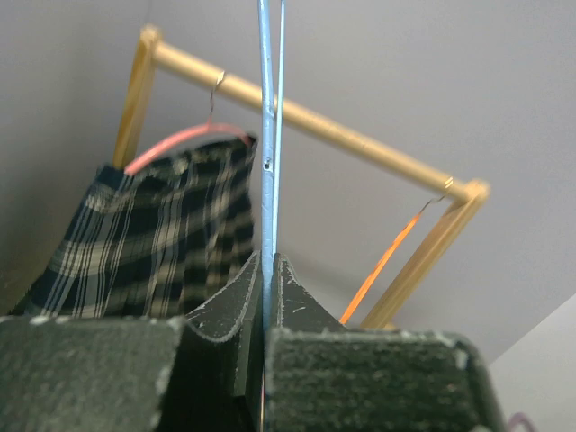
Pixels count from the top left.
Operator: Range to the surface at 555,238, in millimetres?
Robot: I'd say 856 millimetres.
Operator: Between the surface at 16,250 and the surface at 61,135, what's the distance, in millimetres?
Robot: Looks like 177 millimetres.
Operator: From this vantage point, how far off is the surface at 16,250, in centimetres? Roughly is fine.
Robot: I'd estimate 50 centimetres.
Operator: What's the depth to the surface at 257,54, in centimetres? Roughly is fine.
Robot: 67 centimetres.
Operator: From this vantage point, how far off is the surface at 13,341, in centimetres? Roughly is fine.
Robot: 3 centimetres from the camera.
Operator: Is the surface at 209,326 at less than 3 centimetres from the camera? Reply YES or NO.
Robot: NO.
